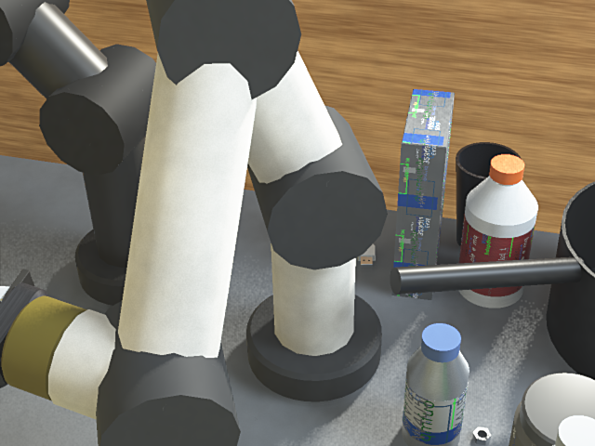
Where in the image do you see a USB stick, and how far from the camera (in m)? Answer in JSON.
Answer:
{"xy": [367, 257], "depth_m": 0.978}

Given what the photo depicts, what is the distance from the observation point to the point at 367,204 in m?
0.720

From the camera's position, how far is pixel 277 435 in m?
0.807

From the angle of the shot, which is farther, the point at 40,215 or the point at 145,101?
the point at 40,215

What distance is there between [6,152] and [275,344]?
37.21 inches

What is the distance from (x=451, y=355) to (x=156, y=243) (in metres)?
0.251

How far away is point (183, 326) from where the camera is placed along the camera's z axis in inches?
24.87

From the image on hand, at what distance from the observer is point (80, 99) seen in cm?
79.7

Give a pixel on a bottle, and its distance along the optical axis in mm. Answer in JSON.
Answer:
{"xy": [498, 227], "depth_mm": 864}

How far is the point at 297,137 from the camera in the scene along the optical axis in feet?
2.258

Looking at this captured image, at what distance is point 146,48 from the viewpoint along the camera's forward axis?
4.664 feet

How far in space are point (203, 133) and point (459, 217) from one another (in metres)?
0.426

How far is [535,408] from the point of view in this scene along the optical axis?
2.200ft

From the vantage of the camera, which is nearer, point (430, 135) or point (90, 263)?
point (430, 135)

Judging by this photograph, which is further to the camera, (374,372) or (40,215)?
(40,215)

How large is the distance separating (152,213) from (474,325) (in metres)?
0.398

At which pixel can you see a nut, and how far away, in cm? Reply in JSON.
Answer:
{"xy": [483, 433], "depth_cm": 80.2}

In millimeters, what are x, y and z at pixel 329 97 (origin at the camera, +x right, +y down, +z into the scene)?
(47, -185, 1392)

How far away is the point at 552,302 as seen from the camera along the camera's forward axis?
0.877 m

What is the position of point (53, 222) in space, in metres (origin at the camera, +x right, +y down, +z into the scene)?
(-0.269, -0.001, 1.044)
